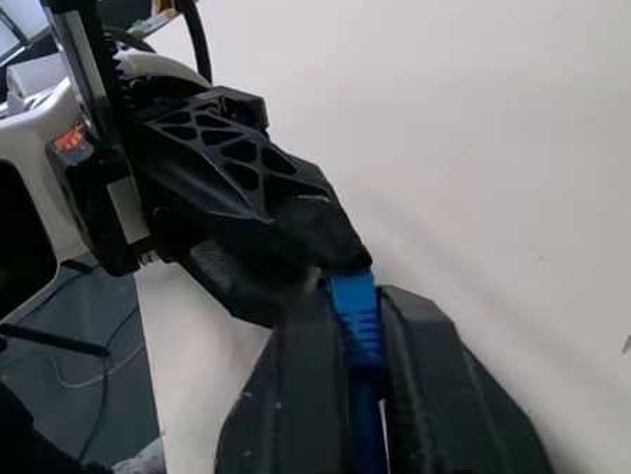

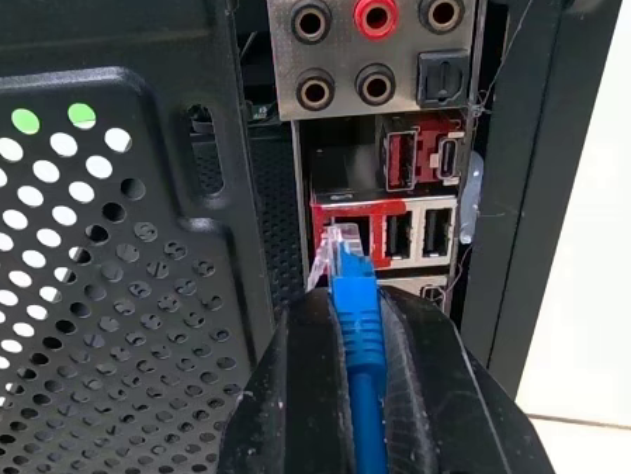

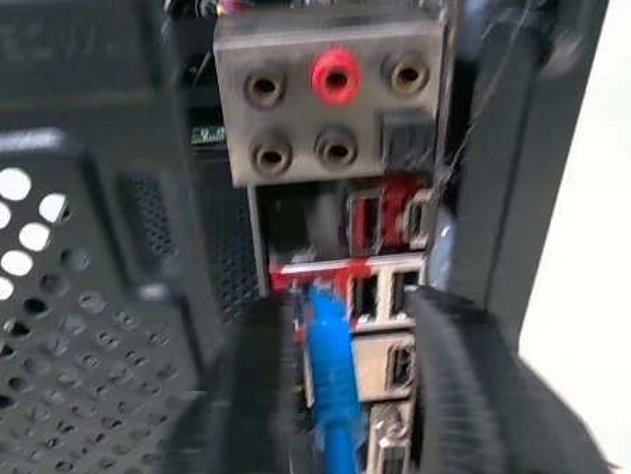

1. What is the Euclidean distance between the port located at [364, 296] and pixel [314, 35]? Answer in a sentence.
The segment joining the port located at [364, 296] and pixel [314, 35] has a length of 5.7 cm.
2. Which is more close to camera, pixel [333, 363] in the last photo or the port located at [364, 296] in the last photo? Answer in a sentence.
Between pixel [333, 363] in the last photo and the port located at [364, 296] in the last photo, the one that comes first in depth is pixel [333, 363] in the last photo.
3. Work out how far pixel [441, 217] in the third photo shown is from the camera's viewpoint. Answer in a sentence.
The range from the camera to pixel [441, 217] in the third photo shown is 10.8 cm.
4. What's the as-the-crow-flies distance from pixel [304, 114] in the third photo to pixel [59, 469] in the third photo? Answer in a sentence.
Between pixel [304, 114] in the third photo and pixel [59, 469] in the third photo, the distance is 10.7 cm.
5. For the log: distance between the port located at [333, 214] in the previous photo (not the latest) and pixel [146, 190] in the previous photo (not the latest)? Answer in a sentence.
In the real scene, the port located at [333, 214] in the previous photo (not the latest) and pixel [146, 190] in the previous photo (not the latest) are separated by 3.9 cm, point to point.
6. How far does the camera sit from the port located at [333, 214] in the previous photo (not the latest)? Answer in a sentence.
The port located at [333, 214] in the previous photo (not the latest) sits 12.1 cm from the camera.
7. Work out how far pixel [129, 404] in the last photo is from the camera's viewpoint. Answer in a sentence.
The distance between the lens and pixel [129, 404] in the last photo is 12.2 cm.
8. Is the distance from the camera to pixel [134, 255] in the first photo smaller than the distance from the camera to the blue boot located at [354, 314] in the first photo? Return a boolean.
false
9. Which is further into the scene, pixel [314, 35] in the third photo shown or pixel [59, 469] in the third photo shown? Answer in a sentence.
Of pixel [314, 35] in the third photo shown and pixel [59, 469] in the third photo shown, the one farther from the camera is pixel [59, 469] in the third photo shown.
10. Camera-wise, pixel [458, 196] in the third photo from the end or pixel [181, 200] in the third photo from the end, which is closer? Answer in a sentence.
Measured from the camera, the closer of pixel [458, 196] in the third photo from the end and pixel [181, 200] in the third photo from the end is pixel [181, 200] in the third photo from the end.
